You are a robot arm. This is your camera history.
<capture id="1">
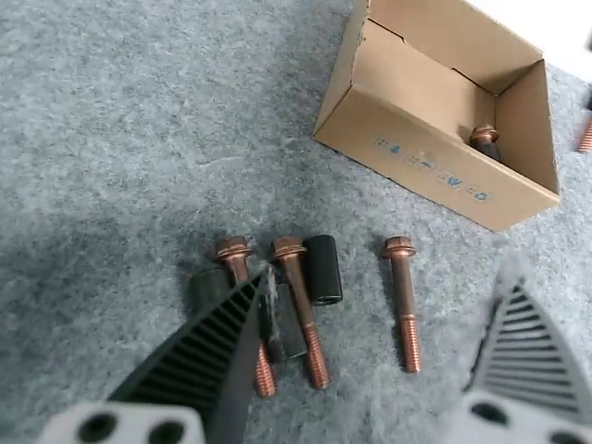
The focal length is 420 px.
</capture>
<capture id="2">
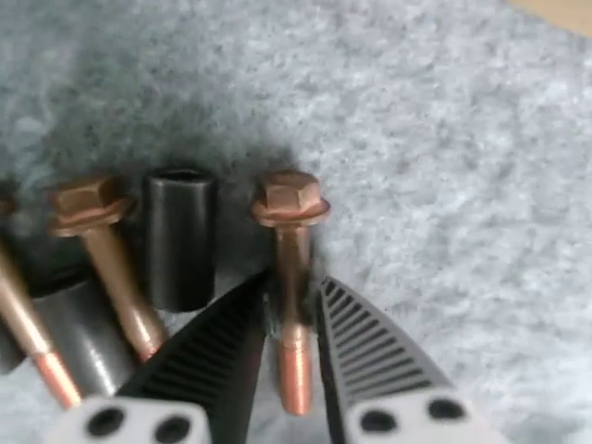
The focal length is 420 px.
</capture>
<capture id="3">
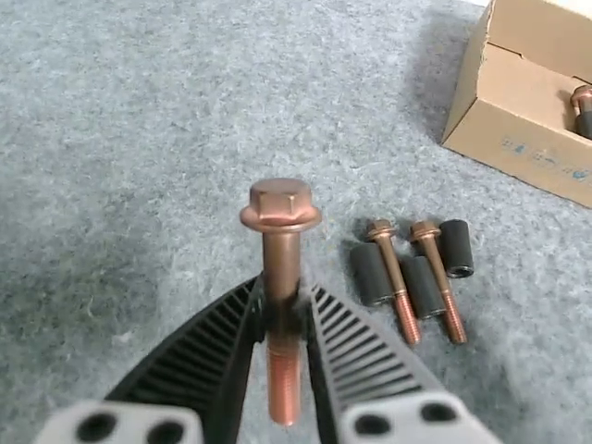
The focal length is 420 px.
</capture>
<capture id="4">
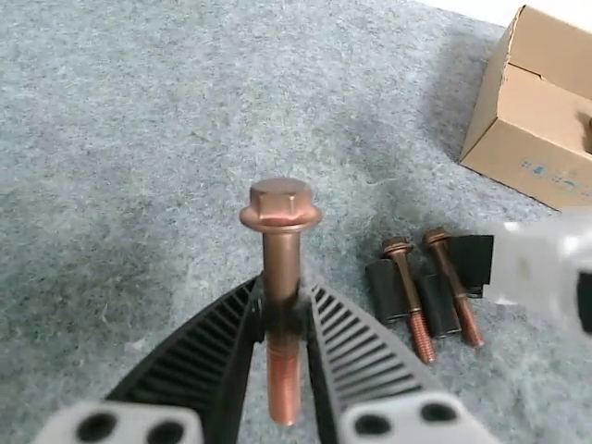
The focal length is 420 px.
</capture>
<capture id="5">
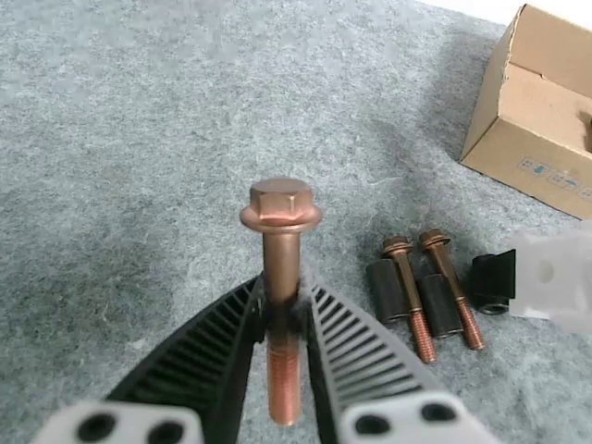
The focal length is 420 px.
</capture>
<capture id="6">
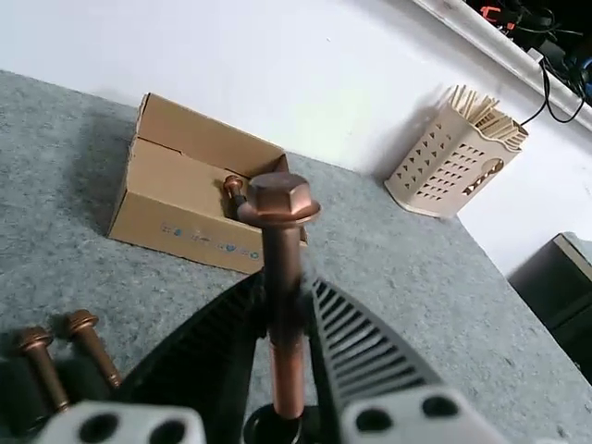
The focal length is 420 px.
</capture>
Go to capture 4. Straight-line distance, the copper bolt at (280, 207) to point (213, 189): 17.0 centimetres.
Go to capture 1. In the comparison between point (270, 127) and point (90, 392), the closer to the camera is point (90, 392).
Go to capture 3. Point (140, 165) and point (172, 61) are 9.6 centimetres apart.
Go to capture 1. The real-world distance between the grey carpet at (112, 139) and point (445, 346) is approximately 20.7 centimetres.
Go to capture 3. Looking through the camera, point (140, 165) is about 25.8 centimetres away.
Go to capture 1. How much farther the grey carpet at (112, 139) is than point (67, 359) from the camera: 4.6 centimetres.
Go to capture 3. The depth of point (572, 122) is 34.5 centimetres.
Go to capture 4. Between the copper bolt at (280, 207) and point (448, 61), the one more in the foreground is the copper bolt at (280, 207).
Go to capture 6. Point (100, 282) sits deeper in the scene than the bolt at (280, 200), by 18.0 centimetres.
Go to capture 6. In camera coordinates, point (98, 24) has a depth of 38.6 centimetres.
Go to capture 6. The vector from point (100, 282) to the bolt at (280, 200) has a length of 22.5 centimetres.
